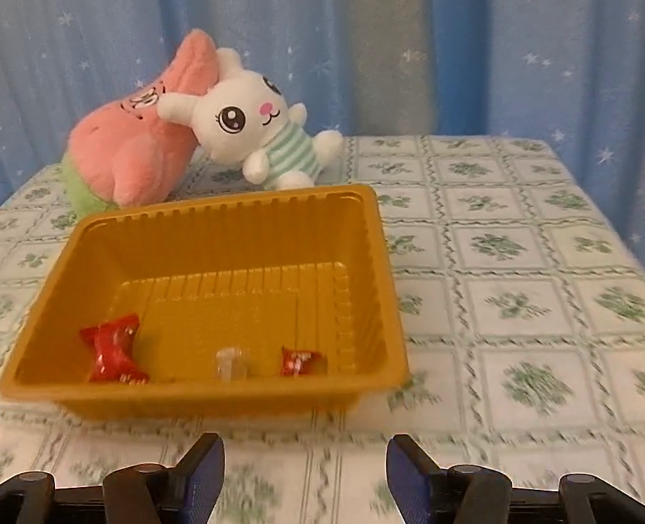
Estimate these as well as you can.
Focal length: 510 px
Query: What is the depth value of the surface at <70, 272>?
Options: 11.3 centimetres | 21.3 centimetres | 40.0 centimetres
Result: 40.0 centimetres
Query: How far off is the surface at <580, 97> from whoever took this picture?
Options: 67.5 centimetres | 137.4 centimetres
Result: 67.5 centimetres
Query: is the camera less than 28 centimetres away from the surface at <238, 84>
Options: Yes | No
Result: No
